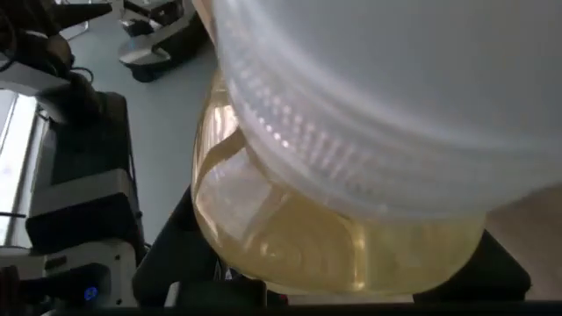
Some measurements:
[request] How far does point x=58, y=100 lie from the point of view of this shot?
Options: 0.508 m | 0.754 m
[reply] 0.508 m
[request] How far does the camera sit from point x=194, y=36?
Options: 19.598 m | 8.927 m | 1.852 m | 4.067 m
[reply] 1.852 m
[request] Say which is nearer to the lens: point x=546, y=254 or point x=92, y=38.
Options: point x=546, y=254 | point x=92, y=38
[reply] point x=546, y=254
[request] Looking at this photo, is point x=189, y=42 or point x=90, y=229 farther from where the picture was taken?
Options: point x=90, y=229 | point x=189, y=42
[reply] point x=189, y=42
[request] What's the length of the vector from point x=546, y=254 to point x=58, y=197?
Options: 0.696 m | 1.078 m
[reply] 0.696 m
